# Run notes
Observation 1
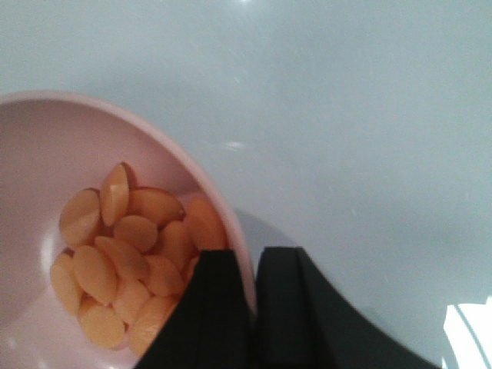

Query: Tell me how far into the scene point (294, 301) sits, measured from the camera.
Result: about 9.7 centimetres
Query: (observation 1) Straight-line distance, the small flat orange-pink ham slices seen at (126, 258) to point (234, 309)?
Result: about 8.2 centimetres
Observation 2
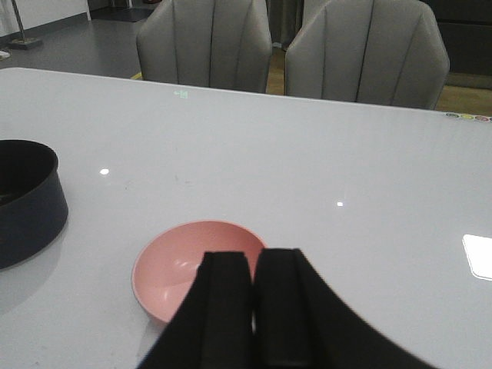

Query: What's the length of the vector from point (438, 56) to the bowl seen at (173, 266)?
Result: about 94.7 centimetres
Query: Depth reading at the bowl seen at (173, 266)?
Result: about 39.9 centimetres
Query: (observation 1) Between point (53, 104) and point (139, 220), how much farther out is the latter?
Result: about 2.4 centimetres
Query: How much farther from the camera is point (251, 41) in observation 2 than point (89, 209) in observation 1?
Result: 101.8 centimetres
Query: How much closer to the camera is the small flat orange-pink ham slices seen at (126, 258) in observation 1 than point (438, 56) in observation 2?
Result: 85.9 centimetres
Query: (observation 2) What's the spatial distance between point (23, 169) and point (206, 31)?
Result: about 87.1 centimetres
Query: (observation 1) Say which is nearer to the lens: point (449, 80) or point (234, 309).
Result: point (234, 309)
